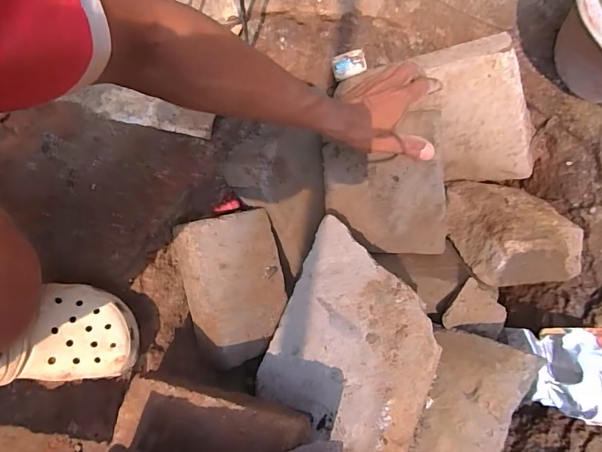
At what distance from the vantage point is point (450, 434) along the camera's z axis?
0.463 meters

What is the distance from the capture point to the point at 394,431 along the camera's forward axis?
43.6cm

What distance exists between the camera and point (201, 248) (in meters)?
0.504

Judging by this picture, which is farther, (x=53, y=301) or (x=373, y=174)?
(x=373, y=174)

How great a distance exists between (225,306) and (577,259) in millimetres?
477

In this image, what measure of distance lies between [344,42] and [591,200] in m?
0.430

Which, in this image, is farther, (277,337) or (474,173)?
(474,173)

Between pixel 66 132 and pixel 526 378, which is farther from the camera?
pixel 66 132

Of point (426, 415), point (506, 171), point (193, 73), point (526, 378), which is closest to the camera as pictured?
point (193, 73)

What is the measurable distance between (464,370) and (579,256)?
9.01 inches

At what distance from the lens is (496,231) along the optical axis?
0.506 meters

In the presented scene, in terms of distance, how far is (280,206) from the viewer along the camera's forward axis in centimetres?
58.2

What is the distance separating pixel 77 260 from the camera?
52.6 centimetres

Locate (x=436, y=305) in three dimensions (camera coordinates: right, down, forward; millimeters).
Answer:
(186, 109, 544)

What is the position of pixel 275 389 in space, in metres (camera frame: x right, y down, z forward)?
(-0.032, 0.202, 0.489)

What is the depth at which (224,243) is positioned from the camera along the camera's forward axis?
1.722 feet

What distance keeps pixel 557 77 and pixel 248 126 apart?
0.472m

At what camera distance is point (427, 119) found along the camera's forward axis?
515mm

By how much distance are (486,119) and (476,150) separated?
0.048 meters

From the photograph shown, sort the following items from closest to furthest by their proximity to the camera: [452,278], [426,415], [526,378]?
[526,378] → [426,415] → [452,278]

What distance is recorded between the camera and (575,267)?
53.1 cm

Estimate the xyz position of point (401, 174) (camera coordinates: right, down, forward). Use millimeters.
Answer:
(138, -71, 544)

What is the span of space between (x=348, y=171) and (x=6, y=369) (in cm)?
47.0
